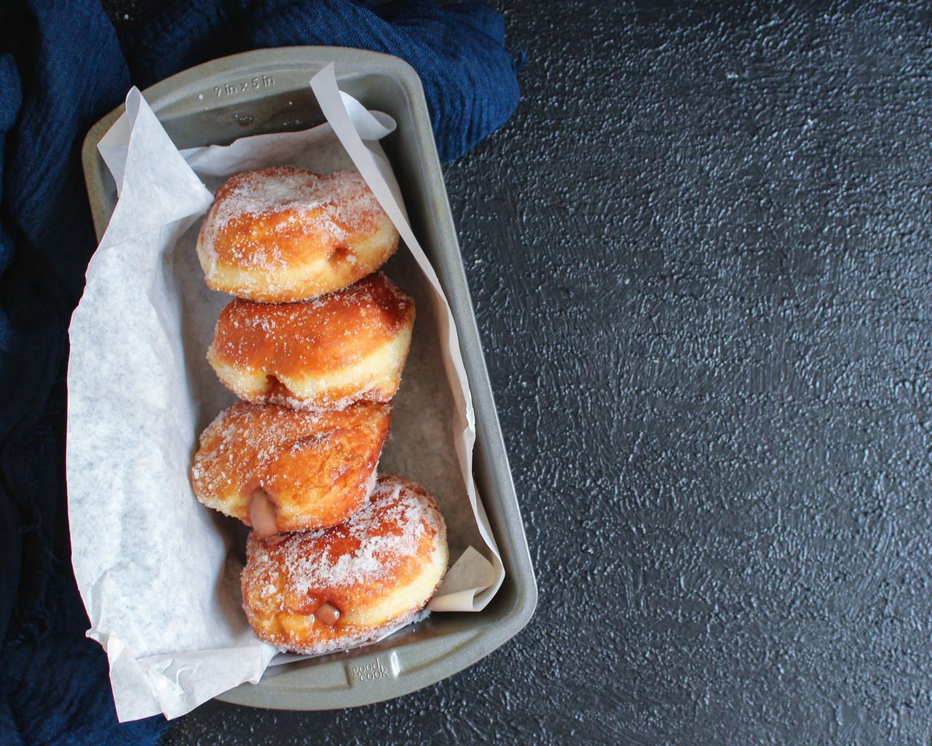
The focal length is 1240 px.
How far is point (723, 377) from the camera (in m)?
0.566
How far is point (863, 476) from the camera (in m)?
0.574
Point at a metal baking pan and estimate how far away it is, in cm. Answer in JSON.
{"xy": [432, 219], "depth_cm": 47.6}
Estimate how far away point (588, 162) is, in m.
0.561
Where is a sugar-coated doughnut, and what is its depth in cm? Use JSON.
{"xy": [317, 346], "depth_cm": 47.2}
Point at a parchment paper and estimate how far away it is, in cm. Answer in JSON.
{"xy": [179, 392], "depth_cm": 50.9}
